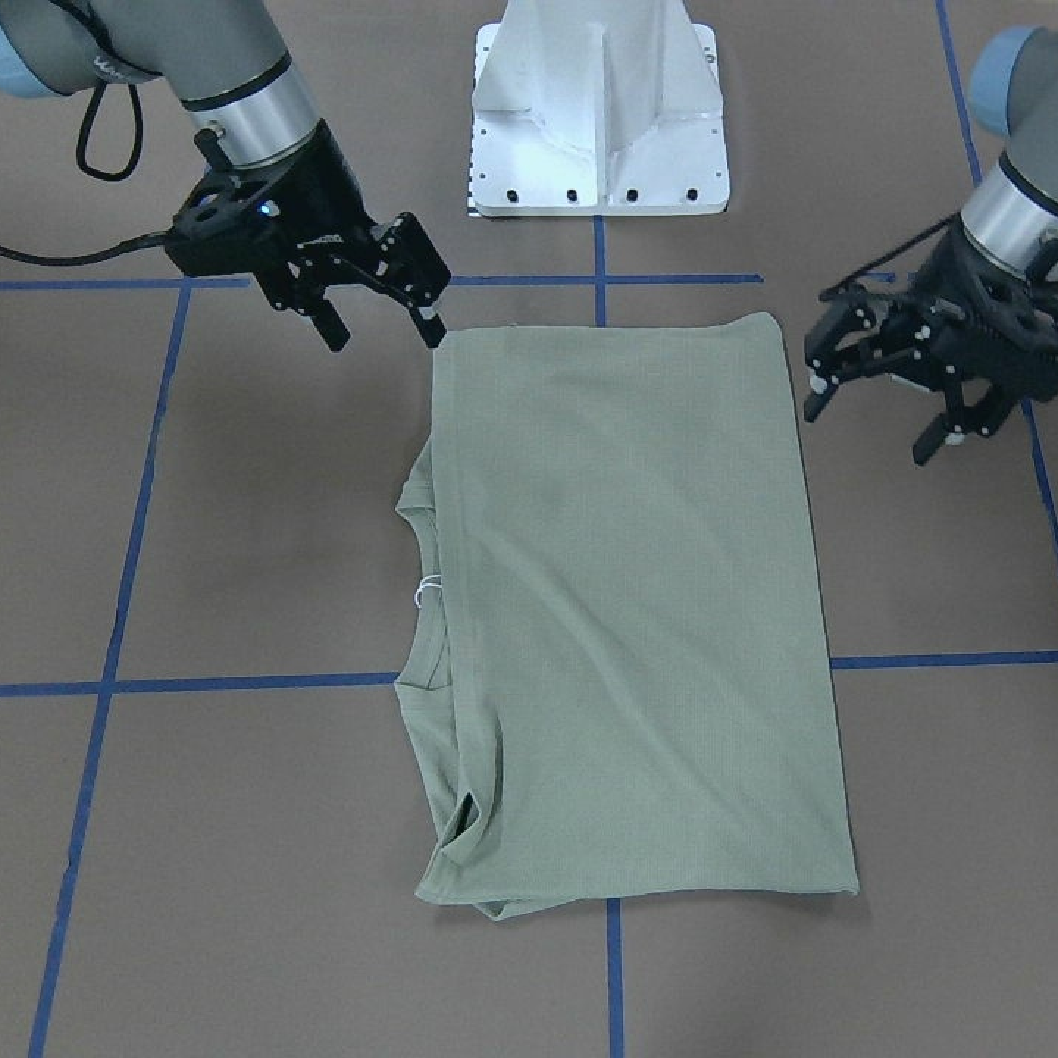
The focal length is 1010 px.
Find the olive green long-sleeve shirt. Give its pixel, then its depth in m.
(616, 667), 0.814 m
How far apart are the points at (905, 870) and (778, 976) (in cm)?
12.6
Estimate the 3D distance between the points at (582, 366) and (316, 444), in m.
0.250
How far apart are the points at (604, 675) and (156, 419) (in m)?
0.475
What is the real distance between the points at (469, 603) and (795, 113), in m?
0.655
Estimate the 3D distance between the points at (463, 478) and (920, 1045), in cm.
56.9
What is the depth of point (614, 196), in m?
1.016
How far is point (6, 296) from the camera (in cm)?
96.1
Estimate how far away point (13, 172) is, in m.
1.020
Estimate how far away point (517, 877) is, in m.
0.746
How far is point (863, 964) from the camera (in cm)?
75.1
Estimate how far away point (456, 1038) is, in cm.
72.0
